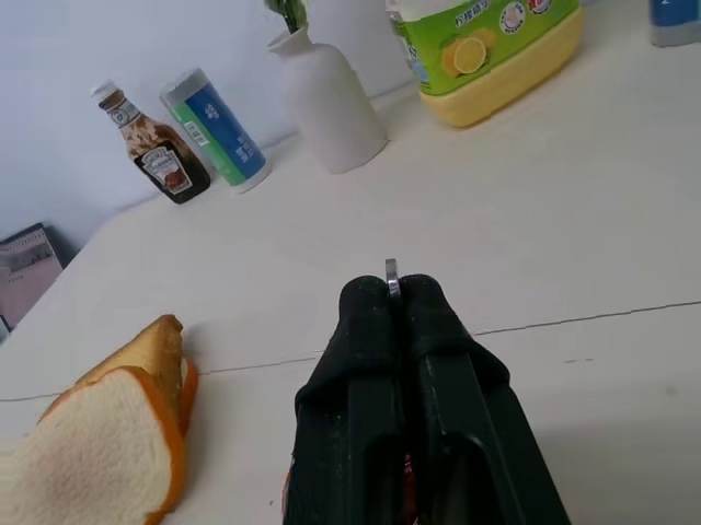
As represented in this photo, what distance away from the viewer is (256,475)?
250mm

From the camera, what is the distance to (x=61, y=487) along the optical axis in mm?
276

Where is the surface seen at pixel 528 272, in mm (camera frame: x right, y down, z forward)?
(107, 6, 251)

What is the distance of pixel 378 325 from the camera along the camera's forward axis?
2.98 inches

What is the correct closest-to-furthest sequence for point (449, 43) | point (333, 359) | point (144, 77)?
1. point (333, 359)
2. point (449, 43)
3. point (144, 77)

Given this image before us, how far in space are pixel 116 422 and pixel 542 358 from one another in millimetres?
261

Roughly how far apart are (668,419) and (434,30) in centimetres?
29.7

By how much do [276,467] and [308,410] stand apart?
0.21 meters

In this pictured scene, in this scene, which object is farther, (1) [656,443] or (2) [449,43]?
(2) [449,43]

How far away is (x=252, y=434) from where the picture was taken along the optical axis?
0.27 m

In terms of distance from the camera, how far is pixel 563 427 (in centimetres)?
18.6

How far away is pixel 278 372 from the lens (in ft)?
0.98

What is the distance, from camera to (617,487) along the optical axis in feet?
0.53

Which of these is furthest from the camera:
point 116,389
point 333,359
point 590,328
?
point 116,389

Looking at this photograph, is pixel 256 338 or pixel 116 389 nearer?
pixel 116 389

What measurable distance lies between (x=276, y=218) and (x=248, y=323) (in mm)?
144

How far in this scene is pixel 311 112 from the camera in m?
0.41

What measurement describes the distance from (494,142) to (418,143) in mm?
83

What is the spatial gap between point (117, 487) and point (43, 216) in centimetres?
80.0

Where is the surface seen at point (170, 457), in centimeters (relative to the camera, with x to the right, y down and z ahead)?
(-10.6, 11.9, 26.1)

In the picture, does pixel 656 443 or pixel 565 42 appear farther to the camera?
pixel 565 42

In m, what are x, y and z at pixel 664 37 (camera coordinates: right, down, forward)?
(0.244, -0.173, 0.326)

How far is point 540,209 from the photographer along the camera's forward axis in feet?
0.92
